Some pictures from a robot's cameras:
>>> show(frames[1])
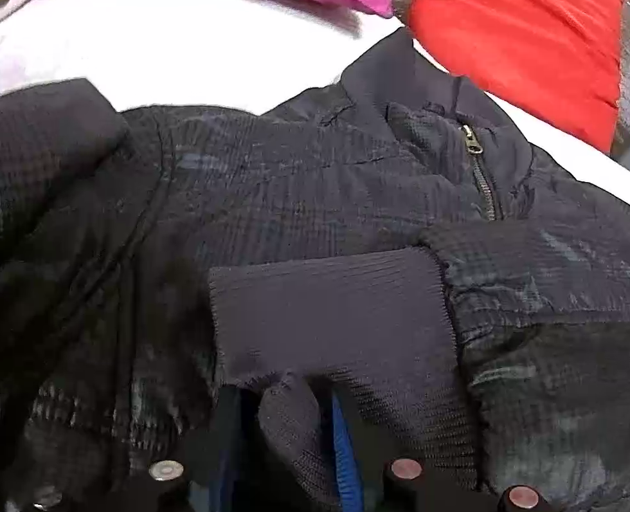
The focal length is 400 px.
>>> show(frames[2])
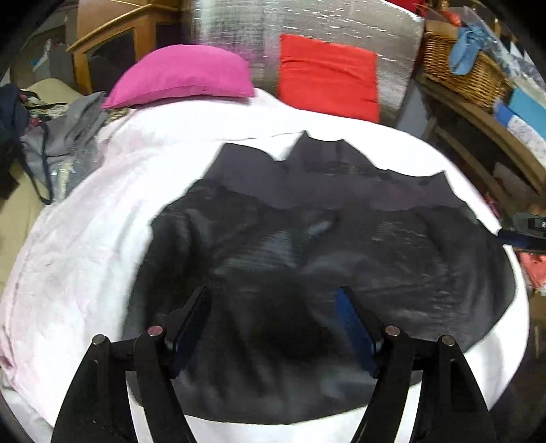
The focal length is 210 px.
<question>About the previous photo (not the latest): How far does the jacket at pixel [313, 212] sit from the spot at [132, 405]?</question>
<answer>0.114m</answer>
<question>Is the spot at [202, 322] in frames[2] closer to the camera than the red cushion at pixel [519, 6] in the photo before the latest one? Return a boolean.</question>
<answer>true</answer>
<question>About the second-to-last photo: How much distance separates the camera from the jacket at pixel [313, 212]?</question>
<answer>0.179m</answer>
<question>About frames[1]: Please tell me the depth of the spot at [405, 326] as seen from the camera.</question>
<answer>0.122m</answer>
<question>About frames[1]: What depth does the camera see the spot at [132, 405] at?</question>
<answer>0.102m</answer>
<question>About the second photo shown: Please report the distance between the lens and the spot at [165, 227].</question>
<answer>0.172m</answer>
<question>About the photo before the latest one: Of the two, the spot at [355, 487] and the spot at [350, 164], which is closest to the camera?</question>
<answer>the spot at [355, 487]</answer>
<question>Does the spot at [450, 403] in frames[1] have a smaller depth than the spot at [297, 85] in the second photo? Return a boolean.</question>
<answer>true</answer>
